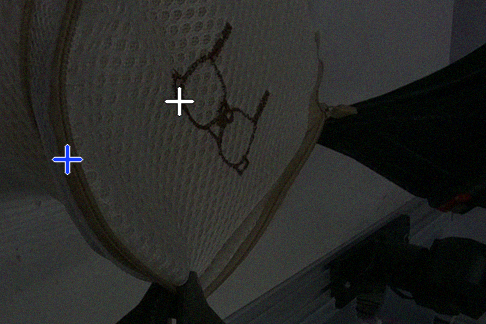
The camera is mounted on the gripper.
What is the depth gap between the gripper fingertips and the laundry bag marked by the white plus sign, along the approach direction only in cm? around 3.3 cm
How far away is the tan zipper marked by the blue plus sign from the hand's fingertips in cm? around 6.5 cm
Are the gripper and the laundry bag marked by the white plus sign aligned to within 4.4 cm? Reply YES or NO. NO
